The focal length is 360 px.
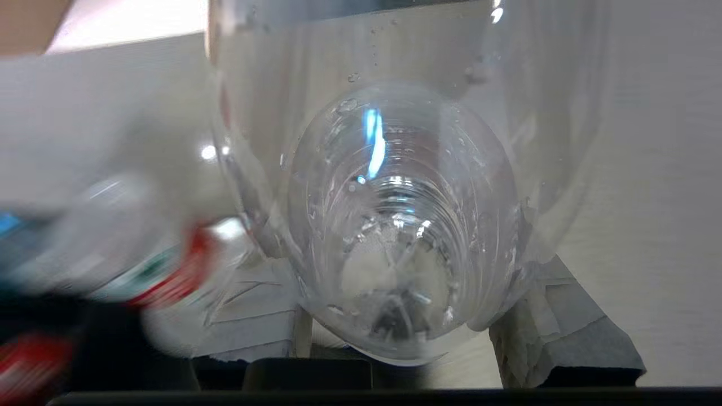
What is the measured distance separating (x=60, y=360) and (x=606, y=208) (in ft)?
1.323

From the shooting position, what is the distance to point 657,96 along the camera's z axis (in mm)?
293

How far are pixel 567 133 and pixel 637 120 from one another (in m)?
0.053

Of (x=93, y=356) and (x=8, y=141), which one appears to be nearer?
(x=93, y=356)

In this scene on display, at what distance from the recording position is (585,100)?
0.306 m

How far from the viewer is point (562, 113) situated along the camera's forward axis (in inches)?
12.07

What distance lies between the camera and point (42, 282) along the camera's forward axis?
0.825ft

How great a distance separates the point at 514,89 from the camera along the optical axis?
32.6cm

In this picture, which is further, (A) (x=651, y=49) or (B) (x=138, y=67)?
(B) (x=138, y=67)

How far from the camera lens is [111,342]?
253mm

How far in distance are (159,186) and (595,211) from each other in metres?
0.368

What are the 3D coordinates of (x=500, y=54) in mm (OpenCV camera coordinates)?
(130, -143, 341)

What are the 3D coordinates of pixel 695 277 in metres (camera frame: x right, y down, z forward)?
(0.216, 0.048, 0.233)

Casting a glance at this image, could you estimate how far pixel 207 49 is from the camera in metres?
0.407

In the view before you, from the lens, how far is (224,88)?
1.224ft

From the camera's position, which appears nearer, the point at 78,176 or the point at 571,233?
the point at 571,233

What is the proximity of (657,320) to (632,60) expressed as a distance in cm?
22.3

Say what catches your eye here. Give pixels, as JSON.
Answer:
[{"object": "held bottle", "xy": [403, 225]}]
